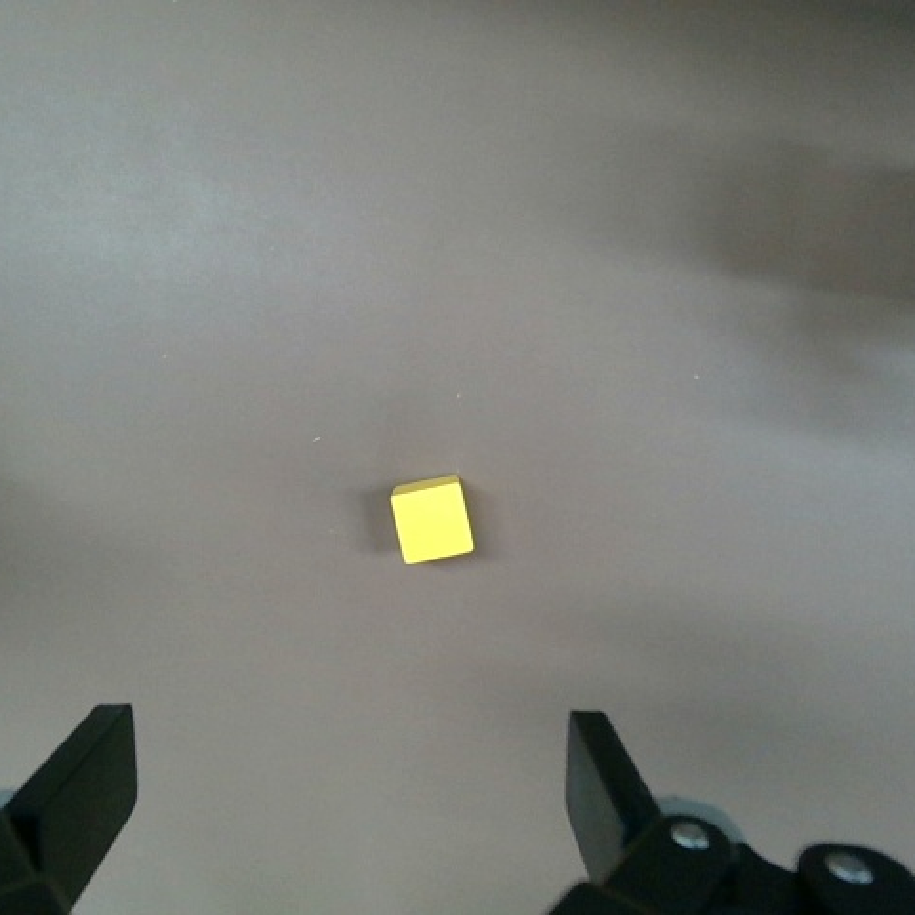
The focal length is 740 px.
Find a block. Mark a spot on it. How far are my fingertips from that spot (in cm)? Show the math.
Where the fingertips would meet: at (358, 729), depth ≈ 16.4 cm
Block: at (431, 521), depth ≈ 51.2 cm
Ahead = object depth − fingertip depth = 51.2 − 16.4 = 34.8 cm
Right of the fingertips ≈ 2.8 cm
Down from the fingertips ≈ -1.8 cm
Total distance = √(ahead² + right² + down²) = √(34.8² + 2.8² + (-1.8)²) = 35.0 cm
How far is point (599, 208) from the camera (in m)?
0.530
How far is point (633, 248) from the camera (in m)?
0.532
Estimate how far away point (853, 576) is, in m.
0.551
